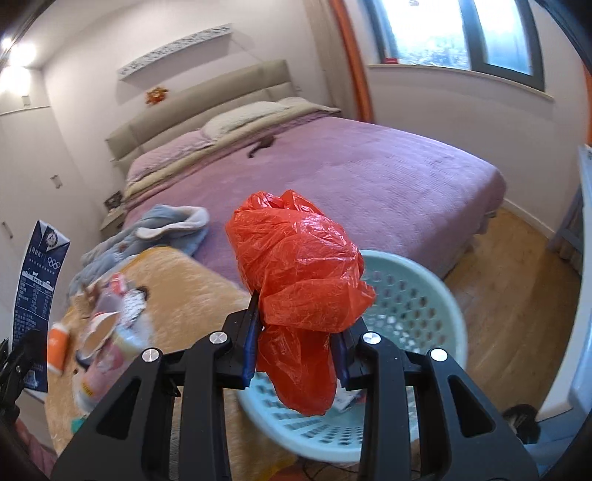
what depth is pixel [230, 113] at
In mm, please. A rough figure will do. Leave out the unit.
1592
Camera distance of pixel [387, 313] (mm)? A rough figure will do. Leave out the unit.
341
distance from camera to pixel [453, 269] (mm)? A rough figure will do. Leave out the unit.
939
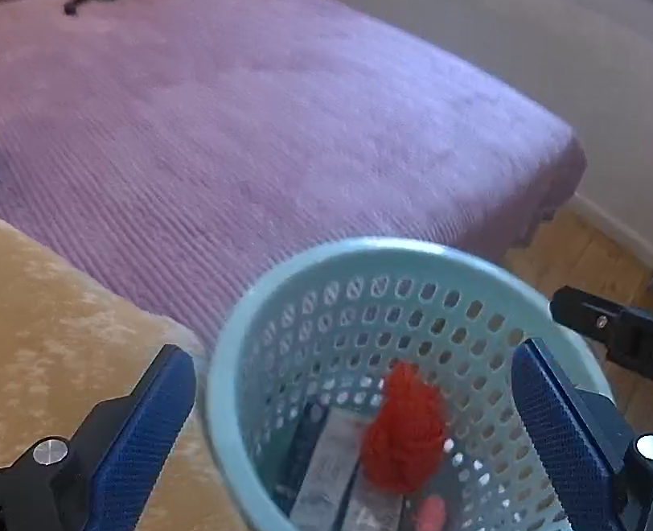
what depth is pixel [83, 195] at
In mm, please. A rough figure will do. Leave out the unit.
578
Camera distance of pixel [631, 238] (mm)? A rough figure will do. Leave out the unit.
1616
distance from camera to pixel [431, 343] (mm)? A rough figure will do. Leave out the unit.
414
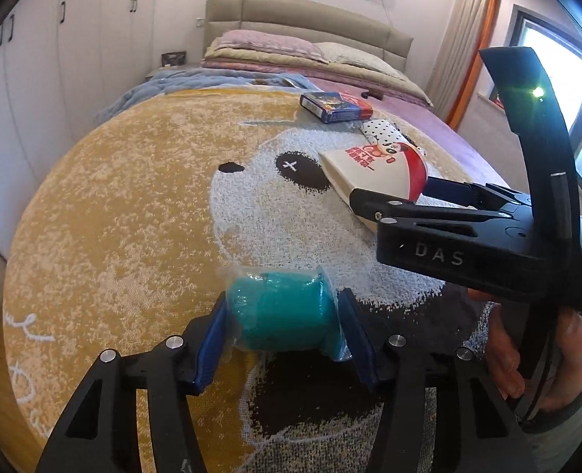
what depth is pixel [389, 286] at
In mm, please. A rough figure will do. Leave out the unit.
146
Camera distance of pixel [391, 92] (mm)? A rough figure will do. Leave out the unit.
1387
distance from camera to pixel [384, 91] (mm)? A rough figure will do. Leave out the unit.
1374
